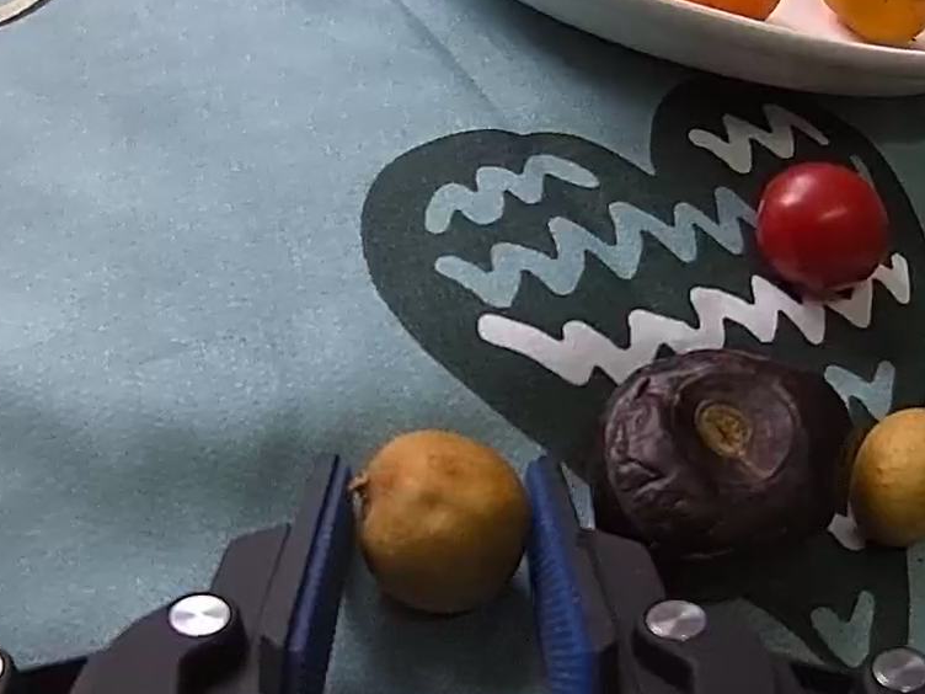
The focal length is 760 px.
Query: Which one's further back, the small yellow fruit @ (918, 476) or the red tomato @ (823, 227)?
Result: the red tomato
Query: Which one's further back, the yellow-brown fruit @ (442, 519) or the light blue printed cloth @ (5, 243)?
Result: the light blue printed cloth
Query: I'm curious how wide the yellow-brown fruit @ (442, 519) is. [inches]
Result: 1 inch
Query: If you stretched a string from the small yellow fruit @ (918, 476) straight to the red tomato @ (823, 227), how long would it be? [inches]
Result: 2 inches
